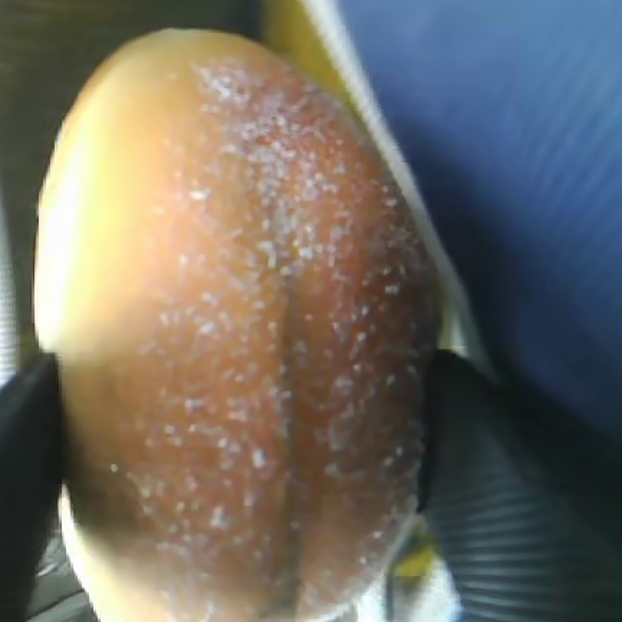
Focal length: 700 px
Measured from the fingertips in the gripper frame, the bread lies 1 mm left, 24 mm up and 13 mm back.
